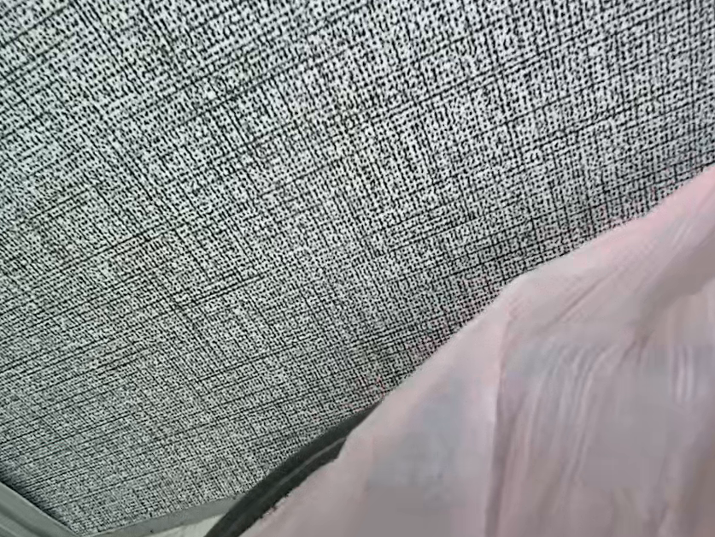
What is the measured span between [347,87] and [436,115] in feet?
0.180

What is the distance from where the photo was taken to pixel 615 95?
0.351 m

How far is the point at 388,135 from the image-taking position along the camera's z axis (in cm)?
36.3

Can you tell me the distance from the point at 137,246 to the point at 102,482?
0.270 meters

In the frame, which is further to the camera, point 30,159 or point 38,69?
point 30,159

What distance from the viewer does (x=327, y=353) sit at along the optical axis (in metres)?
0.453

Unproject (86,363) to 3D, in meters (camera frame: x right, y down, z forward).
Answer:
(-0.222, 0.075, 0.465)

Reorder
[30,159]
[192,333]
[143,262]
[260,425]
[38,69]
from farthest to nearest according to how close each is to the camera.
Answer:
[260,425], [192,333], [143,262], [30,159], [38,69]

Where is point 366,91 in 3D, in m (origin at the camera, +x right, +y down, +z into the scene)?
(0.006, -0.094, 0.349)

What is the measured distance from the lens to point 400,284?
419 millimetres

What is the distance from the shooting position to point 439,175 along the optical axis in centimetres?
37.7

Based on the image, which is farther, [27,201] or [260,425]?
[260,425]

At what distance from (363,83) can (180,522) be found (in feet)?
1.353

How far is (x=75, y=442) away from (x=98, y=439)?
2.3 cm

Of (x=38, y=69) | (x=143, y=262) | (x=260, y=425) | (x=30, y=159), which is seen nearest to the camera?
(x=38, y=69)

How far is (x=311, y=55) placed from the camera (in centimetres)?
33.8

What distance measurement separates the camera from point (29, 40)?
335 mm

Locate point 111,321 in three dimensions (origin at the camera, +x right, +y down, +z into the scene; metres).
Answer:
(-0.190, 0.040, 0.443)

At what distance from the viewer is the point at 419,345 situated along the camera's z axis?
0.448 m

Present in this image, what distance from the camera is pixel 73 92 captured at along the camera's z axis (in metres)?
0.351

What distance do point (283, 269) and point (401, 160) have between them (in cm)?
11.2

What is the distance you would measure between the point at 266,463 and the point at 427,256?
0.808 feet

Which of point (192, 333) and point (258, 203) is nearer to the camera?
point (258, 203)
